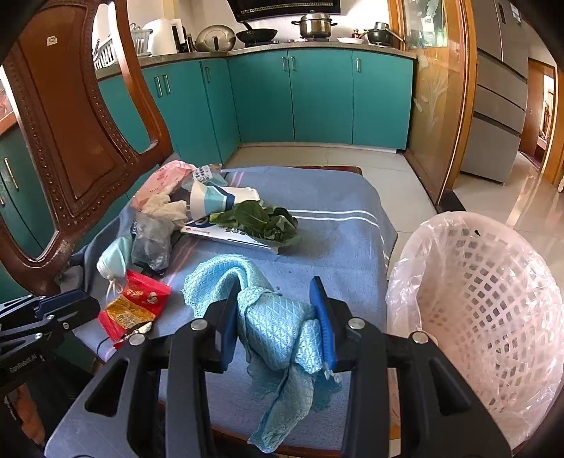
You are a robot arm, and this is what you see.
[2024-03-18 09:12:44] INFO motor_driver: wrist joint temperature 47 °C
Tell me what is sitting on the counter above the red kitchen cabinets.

The kitchen cabinets are teal rather than red, and pots and pans are among the things on the counter above them.

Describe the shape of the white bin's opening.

The bin's opening is round.

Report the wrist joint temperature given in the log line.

The logged wrist joint temperature is 47 °C.

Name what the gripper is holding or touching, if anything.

The gripper has a bunched-up light blue cloth between its fingers.

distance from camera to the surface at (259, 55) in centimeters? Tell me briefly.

About 111.4 centimeters from the camera.

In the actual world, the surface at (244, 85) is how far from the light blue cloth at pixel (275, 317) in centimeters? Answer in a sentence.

It's about 160.4 centimeters.

